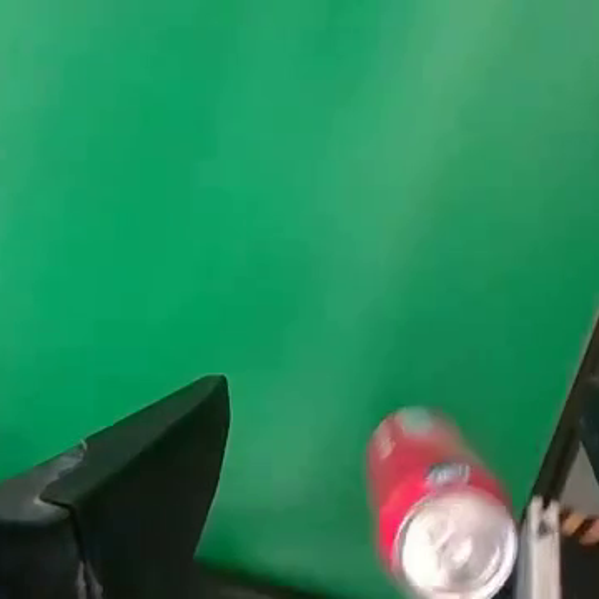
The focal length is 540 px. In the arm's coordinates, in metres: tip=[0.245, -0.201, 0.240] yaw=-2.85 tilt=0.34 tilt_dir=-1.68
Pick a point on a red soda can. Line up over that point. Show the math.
Red soda can: pixel (440, 499)
Spot straight below the gripper: (324, 320)
Error right in the image ≈ 0.040 m
Error up in the image ≈ -0.071 m
Image right, in the arm's axes = (cos(yaw), sin(yaw)) = (cos(-2.85), sin(-2.85)) = (-0.958, -0.287)
Image up, in the arm's axes = (-sin(yaw), cos(yaw)) = (0.287, -0.958)
Move = error right × image right + error up × image up = 0.040 × (-0.958, -0.287) + (-0.071) × (0.287, -0.958) = (-0.059, 0.057) m
Target = tip + move = (0.245, -0.201) + (-0.059, 0.057) = (0.186, -0.144) m
Length of the move = √((-0.059)² + 0.057²) = 0.082 m
Lined up to begin with (within 0.02 m)? 0.082 ≥ 0.02, so no
